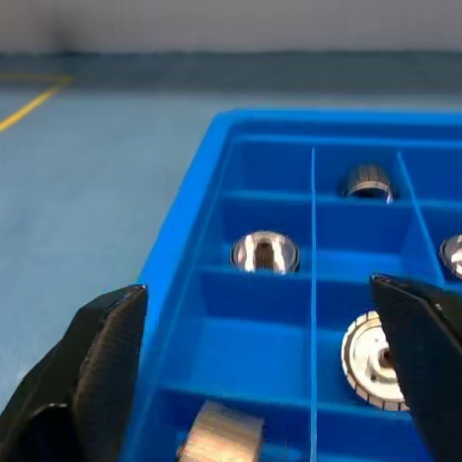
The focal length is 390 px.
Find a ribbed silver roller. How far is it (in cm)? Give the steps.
Pixel: (223, 444)
Edge pixels: (188, 437), (262, 437)
Apparent size = 262 - 188 = 74 px
Physical size ≈ 2.4 cm
Distance = focal length * physical size / apparent size = 390 * 2.4 / 74 = 12.6 cm
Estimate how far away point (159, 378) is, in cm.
12.9
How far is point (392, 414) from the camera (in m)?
0.122
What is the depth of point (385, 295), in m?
0.096
